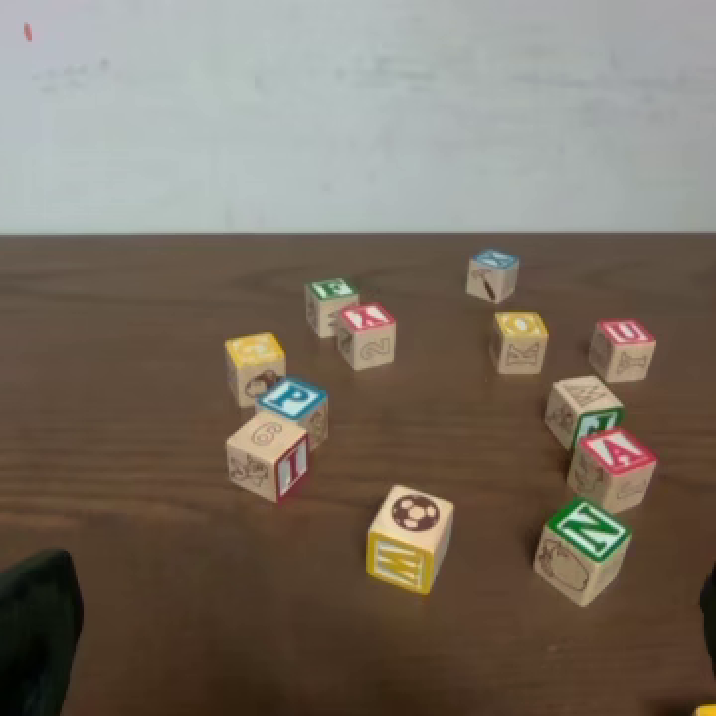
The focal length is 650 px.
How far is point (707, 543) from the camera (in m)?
0.32
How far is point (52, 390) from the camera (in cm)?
39.5
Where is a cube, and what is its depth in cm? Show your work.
Location: (410, 530)
Edge pixels: (393, 584), (423, 494)
Size in the image = √((423 - 393)² + (584 - 494)²) = 95 px
Physical size ≈ 4.2 cm
Distance = focal length · physical size / size in the image = 650 · 4.2 / 95 = 28.7 cm
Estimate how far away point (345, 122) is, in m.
0.56
